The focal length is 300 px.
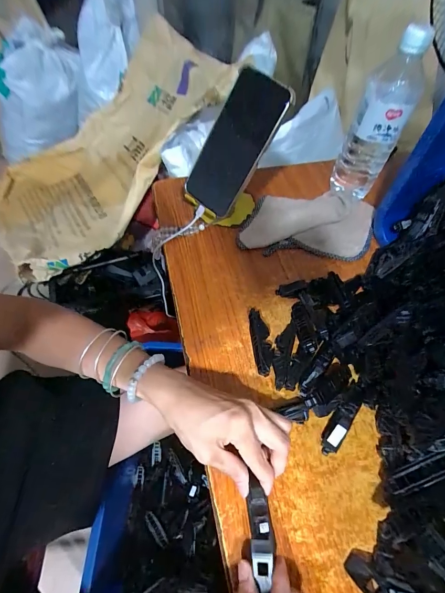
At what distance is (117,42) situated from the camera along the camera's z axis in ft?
2.907

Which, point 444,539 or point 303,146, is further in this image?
point 303,146

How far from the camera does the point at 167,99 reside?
0.873m

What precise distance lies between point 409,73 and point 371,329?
1.063 ft

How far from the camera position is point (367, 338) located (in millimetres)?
305

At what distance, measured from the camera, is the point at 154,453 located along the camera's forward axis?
0.688 meters

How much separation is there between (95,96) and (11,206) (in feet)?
1.454

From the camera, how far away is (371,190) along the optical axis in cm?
49.5

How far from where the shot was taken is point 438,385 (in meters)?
0.260

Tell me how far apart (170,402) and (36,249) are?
24.87 inches

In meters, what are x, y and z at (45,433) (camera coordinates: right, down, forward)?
(-0.253, 0.196, 0.423)

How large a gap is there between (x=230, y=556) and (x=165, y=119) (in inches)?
36.51

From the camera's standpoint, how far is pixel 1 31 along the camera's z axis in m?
1.065

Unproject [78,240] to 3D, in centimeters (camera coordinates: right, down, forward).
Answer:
(-35.2, -13.6, 73.0)

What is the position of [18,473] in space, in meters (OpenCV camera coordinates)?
(-0.273, 0.236, 0.394)

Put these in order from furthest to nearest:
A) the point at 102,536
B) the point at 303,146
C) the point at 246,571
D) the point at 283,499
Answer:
the point at 303,146
the point at 102,536
the point at 283,499
the point at 246,571

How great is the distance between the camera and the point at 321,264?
41.8cm

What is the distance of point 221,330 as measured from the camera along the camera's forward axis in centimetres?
35.9

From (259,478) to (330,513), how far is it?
0.257ft

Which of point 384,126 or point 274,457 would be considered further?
point 384,126

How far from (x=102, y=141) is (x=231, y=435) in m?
0.989

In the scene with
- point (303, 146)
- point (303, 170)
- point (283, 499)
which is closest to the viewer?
point (283, 499)

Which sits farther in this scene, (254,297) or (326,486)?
(254,297)
